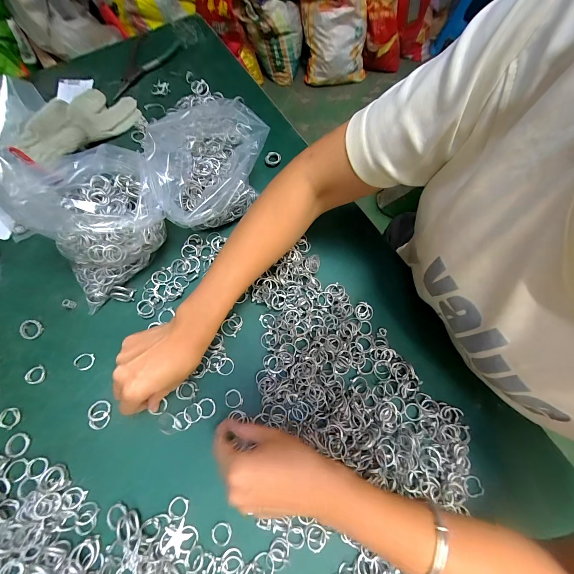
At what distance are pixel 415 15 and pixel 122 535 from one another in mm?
2290

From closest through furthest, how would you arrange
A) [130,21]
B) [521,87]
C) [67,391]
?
[521,87]
[67,391]
[130,21]

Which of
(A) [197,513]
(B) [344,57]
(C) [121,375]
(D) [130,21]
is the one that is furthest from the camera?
(B) [344,57]

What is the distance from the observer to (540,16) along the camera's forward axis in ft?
0.50

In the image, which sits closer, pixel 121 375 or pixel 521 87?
pixel 521 87

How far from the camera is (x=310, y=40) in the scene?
151.1 cm

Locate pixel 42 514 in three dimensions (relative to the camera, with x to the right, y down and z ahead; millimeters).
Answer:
(-248, 231, 270)

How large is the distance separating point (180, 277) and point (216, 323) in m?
0.12

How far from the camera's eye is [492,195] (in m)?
0.20

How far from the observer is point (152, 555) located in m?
0.27

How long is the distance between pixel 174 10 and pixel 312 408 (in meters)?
1.42

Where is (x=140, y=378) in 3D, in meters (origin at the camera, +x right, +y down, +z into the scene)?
(-0.137, 0.086, 0.249)

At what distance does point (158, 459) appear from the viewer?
303mm

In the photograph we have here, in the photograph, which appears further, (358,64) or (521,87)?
(358,64)

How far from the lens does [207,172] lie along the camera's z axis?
0.36 meters

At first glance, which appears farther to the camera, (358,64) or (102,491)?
(358,64)

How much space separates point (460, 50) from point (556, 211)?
12.9 cm

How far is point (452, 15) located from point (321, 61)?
1.19 meters

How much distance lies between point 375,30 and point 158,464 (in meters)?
2.08

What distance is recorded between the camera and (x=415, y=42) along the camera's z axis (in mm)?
1680

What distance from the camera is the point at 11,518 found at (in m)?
0.27

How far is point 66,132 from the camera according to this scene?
37.6 centimetres

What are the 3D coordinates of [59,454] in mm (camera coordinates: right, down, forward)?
(-254, 188, 298)
